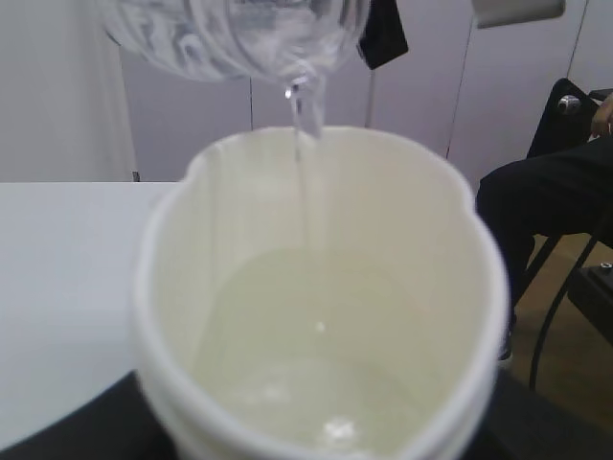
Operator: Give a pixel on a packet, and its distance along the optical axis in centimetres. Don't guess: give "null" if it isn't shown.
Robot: null
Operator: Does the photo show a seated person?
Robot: Yes
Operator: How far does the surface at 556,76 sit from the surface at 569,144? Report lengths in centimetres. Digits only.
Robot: 73
